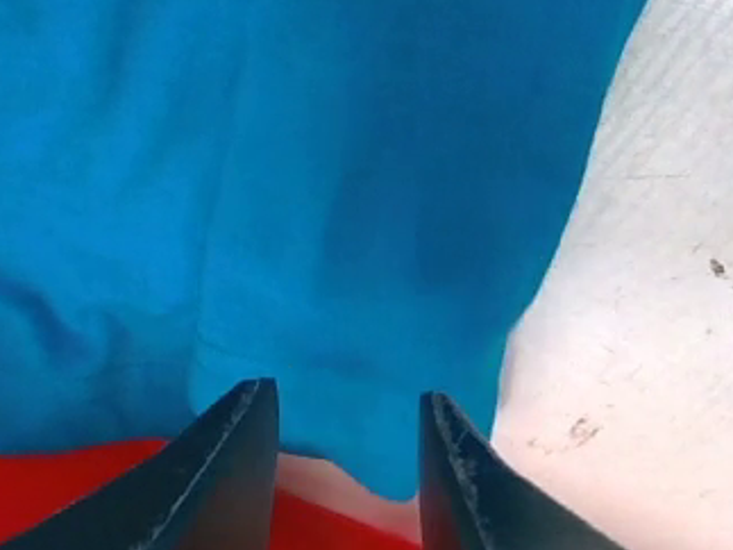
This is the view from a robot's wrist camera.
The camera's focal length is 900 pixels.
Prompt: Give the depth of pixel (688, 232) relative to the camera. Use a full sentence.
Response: From the viewpoint of this photo, pixel (688, 232) is 16.5cm away.

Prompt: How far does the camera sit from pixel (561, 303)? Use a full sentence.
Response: Pixel (561, 303) lies at roughly 18.1cm from the camera.

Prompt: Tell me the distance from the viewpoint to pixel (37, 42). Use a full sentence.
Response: From the viewpoint of this photo, pixel (37, 42) is 15.5cm away.

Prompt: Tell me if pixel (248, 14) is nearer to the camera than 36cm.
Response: yes

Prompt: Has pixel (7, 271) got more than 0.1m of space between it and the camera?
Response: yes

